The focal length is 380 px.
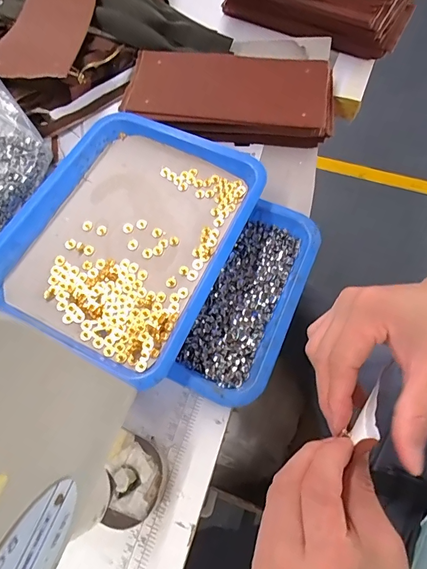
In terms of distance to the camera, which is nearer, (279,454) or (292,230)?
(292,230)

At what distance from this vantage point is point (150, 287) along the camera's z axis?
0.392 metres

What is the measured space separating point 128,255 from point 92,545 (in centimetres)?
26.3

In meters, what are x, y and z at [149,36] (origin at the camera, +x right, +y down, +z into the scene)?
(-0.090, -0.352, 0.518)

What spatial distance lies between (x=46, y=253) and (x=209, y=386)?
0.223 meters

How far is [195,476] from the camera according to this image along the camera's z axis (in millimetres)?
360

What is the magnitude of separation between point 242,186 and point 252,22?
326 millimetres

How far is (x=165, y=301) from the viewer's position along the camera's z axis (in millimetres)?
387

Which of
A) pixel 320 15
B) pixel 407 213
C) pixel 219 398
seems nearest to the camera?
pixel 219 398

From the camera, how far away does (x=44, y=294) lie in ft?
1.272

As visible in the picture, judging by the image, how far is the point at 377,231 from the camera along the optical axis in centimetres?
148.6

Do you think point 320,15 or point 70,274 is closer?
point 70,274

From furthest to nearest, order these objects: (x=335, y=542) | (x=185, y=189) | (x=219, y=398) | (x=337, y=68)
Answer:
1. (x=337, y=68)
2. (x=185, y=189)
3. (x=219, y=398)
4. (x=335, y=542)

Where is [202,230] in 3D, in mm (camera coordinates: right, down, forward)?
(-12, -60, 414)

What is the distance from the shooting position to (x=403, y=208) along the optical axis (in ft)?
4.452

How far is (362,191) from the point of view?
135.6cm

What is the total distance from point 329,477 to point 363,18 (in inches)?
20.81

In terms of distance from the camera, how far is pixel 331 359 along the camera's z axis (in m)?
0.262

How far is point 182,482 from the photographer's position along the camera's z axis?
0.357 m

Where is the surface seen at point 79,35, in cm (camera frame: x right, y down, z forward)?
(-19.0, -35.6, 51.8)

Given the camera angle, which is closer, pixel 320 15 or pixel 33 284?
pixel 33 284

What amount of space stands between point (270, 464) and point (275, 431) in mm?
68

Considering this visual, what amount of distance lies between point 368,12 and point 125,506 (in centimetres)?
61.0
